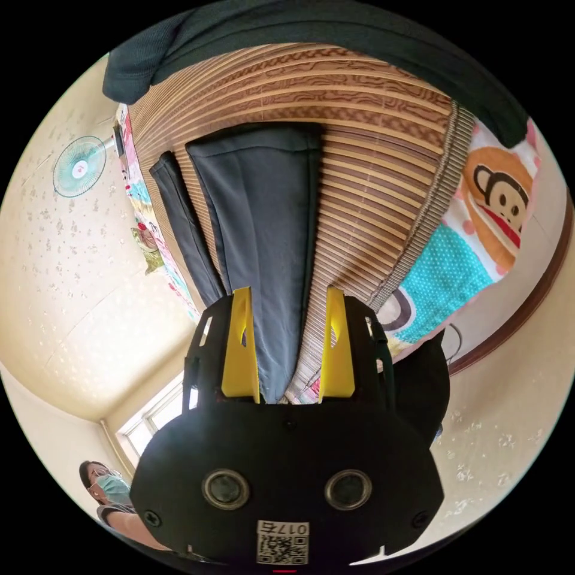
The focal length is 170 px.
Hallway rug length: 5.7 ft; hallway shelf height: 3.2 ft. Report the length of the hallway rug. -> 5.7 ft
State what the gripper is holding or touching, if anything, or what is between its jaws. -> Dark fabric lies between its open jaws; no firm grip is visible
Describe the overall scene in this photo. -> A wide fisheye view shows a black gripper with yellow fingers over a bed covered by a brown striped mat, with dark clothing laid on it. A colorful cloth with a cartoon monkey is at the right edge of the bed. A fan, patterned pale walls, a window and a person wearing a face mask are also visible.
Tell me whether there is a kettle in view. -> No
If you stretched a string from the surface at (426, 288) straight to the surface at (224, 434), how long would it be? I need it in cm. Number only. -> 13.4
